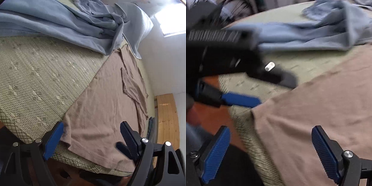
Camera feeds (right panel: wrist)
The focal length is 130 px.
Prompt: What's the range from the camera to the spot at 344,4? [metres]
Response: Roughly 0.270 m

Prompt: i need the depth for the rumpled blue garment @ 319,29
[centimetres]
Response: Roughly 31.9 cm

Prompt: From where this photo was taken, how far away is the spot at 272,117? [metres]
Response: Roughly 0.191 m

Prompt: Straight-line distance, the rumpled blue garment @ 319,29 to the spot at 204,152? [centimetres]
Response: Roughly 36.4 cm

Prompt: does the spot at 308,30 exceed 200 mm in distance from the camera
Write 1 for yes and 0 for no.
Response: 1

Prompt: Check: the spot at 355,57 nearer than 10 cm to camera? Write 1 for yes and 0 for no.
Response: 0

